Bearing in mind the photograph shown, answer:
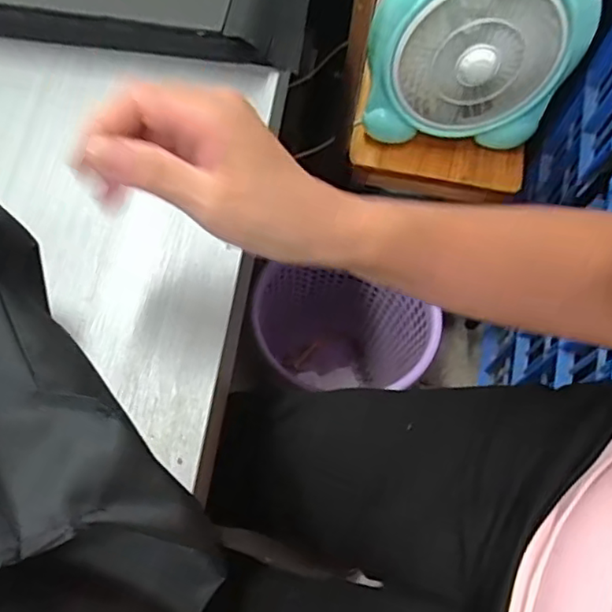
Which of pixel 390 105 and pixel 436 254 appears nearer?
pixel 436 254

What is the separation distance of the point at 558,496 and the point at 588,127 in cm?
67.1

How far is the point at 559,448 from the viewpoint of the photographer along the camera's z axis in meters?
0.447

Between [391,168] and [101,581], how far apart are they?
0.678 meters

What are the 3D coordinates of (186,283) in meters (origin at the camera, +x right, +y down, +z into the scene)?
(-0.082, -0.014, 0.415)

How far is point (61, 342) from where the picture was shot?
1.095 ft

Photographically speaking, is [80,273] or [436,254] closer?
[436,254]

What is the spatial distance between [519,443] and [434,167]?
1.603 feet

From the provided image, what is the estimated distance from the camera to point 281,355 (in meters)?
1.163

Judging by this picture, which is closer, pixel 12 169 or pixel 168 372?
pixel 168 372

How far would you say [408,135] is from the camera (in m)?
0.858

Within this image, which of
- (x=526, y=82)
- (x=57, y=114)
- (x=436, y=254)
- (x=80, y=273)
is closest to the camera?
(x=436, y=254)

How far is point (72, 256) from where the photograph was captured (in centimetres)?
41.4

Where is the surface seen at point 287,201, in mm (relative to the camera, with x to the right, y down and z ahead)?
(-11, -51, 315)

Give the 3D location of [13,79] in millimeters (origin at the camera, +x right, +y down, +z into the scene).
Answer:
(-230, -177, 479)

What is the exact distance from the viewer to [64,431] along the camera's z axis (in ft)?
0.913

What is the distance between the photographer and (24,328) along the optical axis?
0.307 m

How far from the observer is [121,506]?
0.914ft

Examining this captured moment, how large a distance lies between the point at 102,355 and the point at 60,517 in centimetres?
13.3

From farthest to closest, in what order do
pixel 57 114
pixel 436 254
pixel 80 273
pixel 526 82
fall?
pixel 526 82
pixel 57 114
pixel 80 273
pixel 436 254

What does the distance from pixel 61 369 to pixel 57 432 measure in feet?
0.154

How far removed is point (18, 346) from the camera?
0.297 meters

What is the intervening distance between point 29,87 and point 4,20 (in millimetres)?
51
